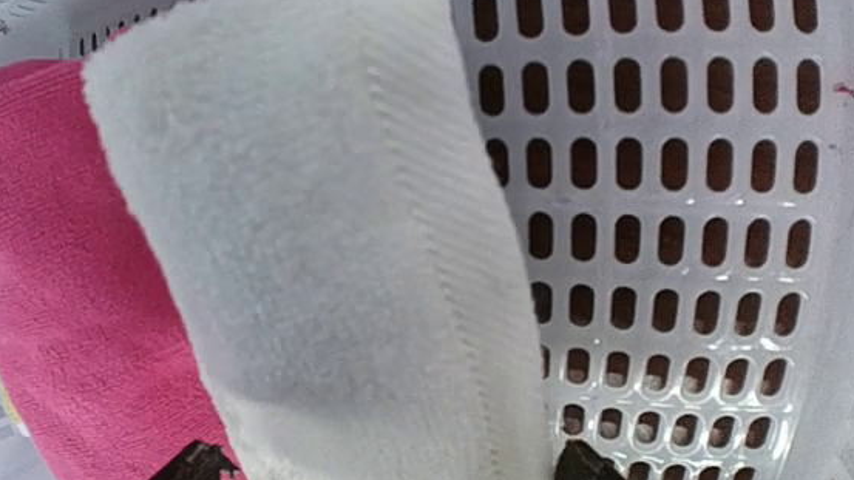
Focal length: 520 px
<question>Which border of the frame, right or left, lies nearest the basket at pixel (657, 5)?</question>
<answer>right</answer>
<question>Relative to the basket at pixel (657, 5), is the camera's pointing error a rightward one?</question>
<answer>no</answer>
